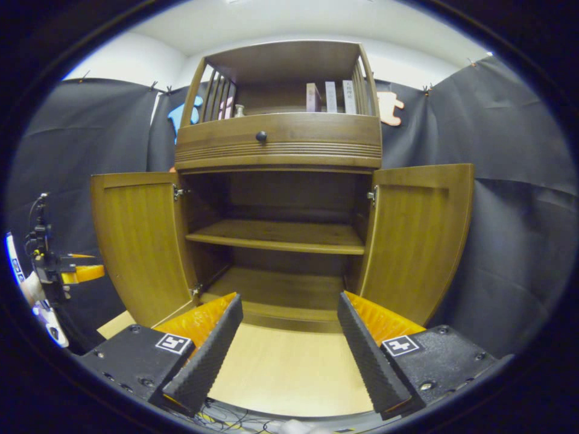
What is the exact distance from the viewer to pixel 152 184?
15.72 inches

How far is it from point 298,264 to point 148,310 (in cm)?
69.6

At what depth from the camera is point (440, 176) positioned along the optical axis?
7.51 inches

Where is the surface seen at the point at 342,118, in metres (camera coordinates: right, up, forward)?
(0.129, 0.276, 0.406)

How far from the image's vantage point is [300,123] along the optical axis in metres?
0.421

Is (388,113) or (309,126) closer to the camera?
(309,126)

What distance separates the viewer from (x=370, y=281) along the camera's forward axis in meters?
0.433

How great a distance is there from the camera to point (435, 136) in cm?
89.0

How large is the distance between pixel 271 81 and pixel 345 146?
27.48 inches

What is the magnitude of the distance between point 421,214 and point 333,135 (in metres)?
0.291

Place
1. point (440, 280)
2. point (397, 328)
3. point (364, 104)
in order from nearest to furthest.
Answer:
point (397, 328) < point (440, 280) < point (364, 104)

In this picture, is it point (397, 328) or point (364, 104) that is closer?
point (397, 328)

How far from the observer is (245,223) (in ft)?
2.430

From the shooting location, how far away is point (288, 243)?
544mm

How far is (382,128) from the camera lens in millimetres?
918

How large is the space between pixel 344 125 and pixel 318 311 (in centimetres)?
68.0

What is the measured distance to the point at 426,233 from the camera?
22.9 centimetres

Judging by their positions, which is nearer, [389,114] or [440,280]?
[440,280]

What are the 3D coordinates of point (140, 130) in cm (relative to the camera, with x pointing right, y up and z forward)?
(-86.8, 57.9, 75.8)

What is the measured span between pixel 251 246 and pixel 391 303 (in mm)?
390

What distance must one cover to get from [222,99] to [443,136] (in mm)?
1278

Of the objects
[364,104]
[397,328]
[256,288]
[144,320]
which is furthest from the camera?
[256,288]

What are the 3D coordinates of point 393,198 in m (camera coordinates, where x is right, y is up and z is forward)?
(0.204, 0.043, 0.338)
